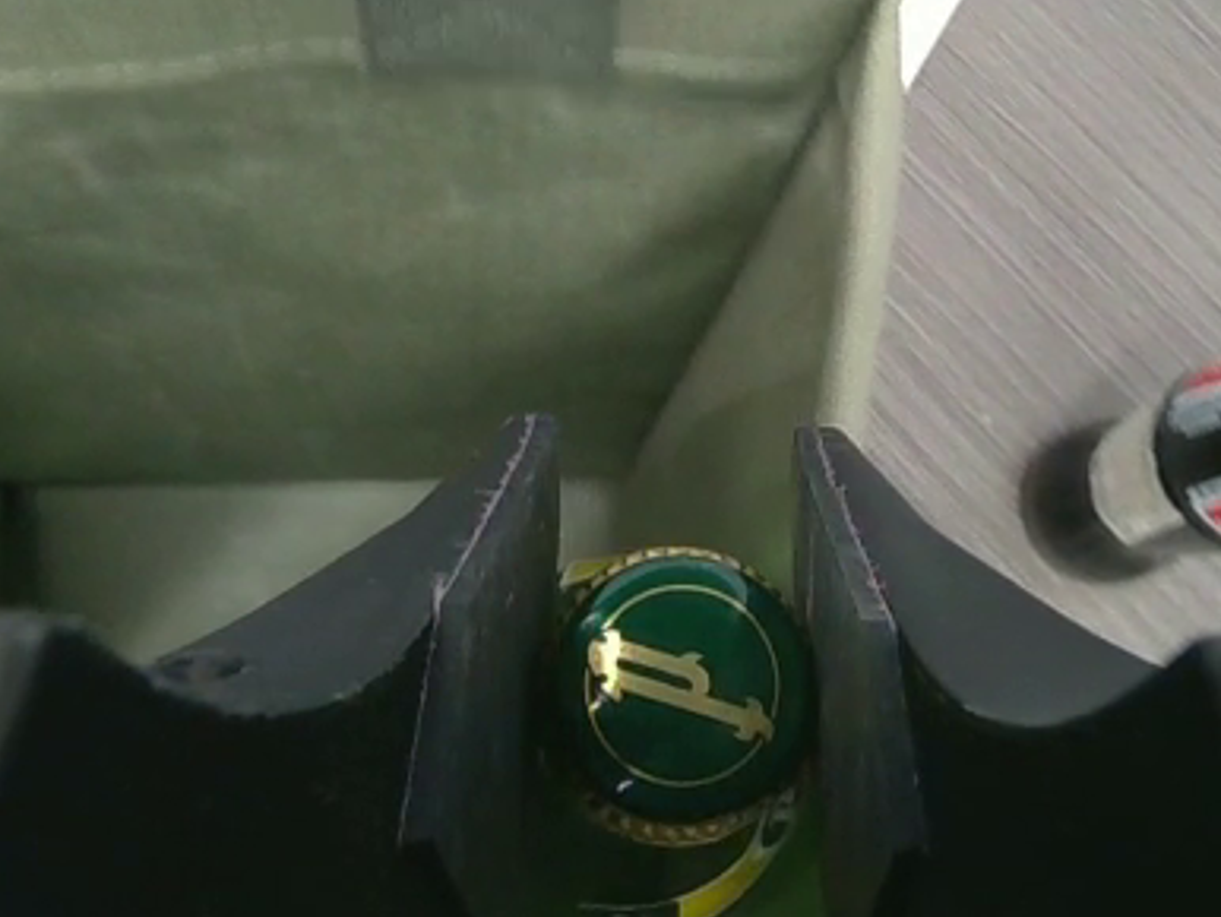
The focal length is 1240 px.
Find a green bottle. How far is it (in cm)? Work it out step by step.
Location: (678, 713)
Edges: (543, 744), (802, 760)
Apparent span = √((802 - 543)² + (760 - 744)²) = 259 px
Actual span ≈ 2.5 cm
Distance = focal length · actual span / apparent span = 1240 · 2.5 / 259 = 12.0 cm
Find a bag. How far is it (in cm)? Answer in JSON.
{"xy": [121, 260], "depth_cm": 24.4}
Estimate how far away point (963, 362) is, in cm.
48.6
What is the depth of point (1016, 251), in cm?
50.6
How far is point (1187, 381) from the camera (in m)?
0.38
